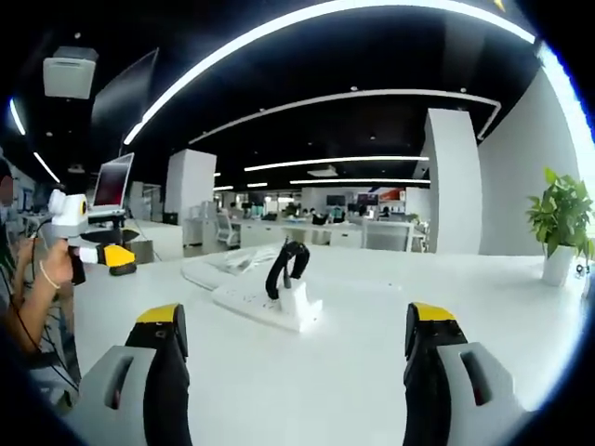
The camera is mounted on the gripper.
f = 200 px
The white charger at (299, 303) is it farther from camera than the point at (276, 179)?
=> No
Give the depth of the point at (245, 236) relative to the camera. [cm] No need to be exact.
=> About 325 centimeters
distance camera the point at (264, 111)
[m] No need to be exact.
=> About 2.88 meters
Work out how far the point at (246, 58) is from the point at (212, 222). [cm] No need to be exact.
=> About 315 centimeters
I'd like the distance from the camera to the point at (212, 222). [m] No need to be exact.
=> About 3.87 meters
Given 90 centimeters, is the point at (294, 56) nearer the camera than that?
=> No
